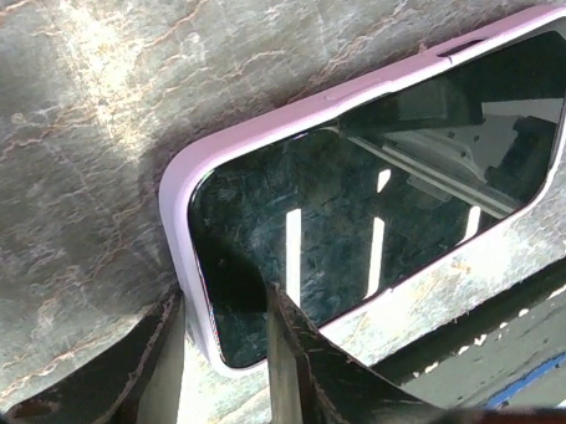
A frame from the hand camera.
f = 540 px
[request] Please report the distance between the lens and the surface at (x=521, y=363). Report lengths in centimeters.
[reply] 30.9 centimeters
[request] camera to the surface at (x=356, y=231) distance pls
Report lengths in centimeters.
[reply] 16.4 centimeters
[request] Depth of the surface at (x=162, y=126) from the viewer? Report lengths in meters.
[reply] 0.124 meters
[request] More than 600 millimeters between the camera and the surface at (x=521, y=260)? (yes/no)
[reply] no
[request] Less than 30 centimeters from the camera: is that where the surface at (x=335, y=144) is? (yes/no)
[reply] yes
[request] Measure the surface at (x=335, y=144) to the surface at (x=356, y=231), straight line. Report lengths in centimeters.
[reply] 3.2 centimeters
